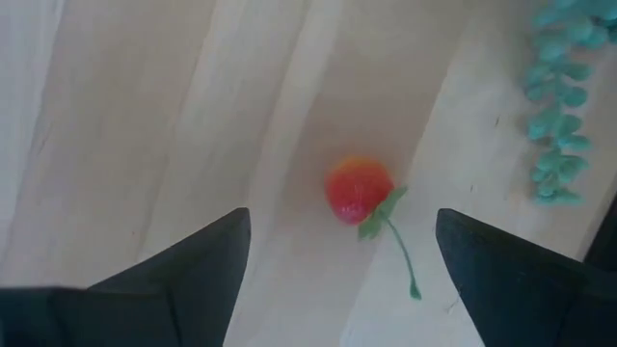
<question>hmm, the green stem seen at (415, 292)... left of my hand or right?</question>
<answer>Right</answer>
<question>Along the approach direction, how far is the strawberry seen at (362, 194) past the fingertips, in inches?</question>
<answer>0.7 inches</answer>
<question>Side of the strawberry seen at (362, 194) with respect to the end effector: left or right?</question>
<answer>Right</answer>
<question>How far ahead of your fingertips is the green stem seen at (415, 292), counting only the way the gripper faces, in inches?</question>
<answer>0.7 inches</answer>
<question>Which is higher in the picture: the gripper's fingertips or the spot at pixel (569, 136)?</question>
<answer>The spot at pixel (569, 136)</answer>
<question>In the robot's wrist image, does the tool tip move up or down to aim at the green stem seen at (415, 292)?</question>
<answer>Down</answer>
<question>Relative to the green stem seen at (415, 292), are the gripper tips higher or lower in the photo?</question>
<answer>Higher</answer>
